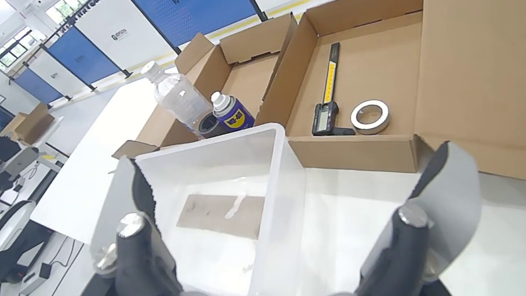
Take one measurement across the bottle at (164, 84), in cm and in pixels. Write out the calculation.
Actual span ≈ 12.7 cm
Edge pixels: (143, 67), (204, 116)
Span in the image = sqrt((204 - 143)^2 + (116 - 67)^2) = 78 px
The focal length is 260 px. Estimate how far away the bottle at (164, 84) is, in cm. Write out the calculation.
Distance from the camera = focal length * actual span / span in the image = 260 * 12.7 / 78 = 42.3 cm
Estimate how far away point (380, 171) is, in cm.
30.9
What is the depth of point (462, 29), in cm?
30.2
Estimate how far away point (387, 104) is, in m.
0.362
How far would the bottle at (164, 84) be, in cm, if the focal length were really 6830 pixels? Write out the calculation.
Distance from the camera = focal length * actual span / span in the image = 6830 * 12.7 / 78 = 1112.1 cm
